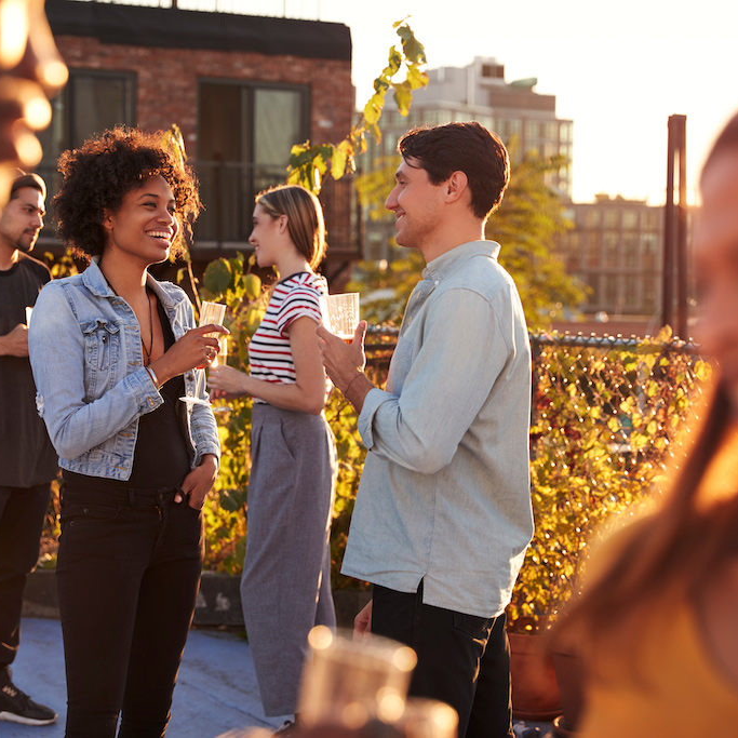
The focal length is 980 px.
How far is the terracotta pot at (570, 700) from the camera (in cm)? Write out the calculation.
Edge pixels: (558, 651), (567, 737)
Physical span ≈ 32.9 cm
Span in the image = √((567 − 558)² + (737 − 651)²) = 86 px
Distance = focal length × physical span ÷ span in the image = 980 × 32.9 ÷ 86 = 374.9 cm
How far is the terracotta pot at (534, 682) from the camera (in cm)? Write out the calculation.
Edge pixels: (532, 634), (538, 721)
Physical span ≈ 36.0 cm
Span in the image = √((538 − 532)² + (721 − 634)²) = 87 px
Distance = focal length × physical span ÷ span in the image = 980 × 36.0 ÷ 87 = 405.5 cm
